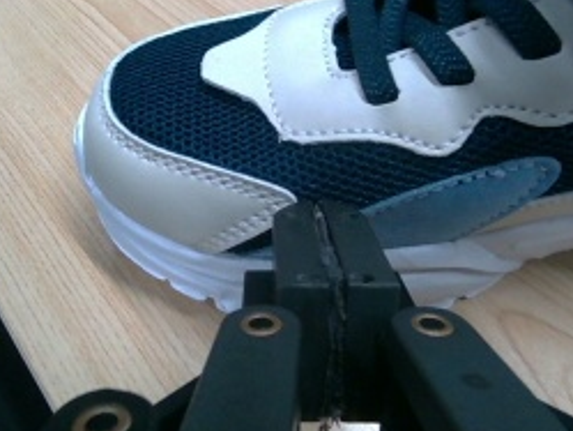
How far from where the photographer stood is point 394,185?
110 millimetres

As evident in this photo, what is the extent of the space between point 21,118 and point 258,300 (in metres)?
0.143

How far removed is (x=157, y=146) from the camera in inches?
4.63

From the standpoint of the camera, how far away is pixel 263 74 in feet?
0.389

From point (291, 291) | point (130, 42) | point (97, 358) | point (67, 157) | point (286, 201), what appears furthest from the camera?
point (130, 42)

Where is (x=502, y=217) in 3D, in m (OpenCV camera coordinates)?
(0.052, 0.001, 0.121)

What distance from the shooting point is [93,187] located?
13.2cm

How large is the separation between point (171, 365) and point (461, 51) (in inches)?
3.98

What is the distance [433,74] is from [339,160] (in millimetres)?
28

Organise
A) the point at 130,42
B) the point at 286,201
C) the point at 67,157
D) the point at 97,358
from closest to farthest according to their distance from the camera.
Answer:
the point at 286,201 → the point at 97,358 → the point at 67,157 → the point at 130,42

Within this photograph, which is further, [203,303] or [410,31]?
[203,303]

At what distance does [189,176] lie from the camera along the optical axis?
11.6 centimetres

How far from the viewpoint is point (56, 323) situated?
0.134 meters

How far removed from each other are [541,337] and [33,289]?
14.0cm

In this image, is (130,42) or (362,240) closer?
(362,240)

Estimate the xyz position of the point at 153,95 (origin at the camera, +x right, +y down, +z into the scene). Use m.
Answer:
(-0.033, -0.030, 0.124)

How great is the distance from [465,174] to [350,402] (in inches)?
2.34

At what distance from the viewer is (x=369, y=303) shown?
7.3cm

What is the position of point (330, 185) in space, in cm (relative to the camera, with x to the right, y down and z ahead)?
(0.9, -0.6, 9.9)

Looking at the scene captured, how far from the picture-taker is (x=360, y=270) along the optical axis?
2.99 inches

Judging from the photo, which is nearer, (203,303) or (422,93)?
(422,93)

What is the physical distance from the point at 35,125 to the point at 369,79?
12.7 centimetres

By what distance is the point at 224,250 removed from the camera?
0.108 metres
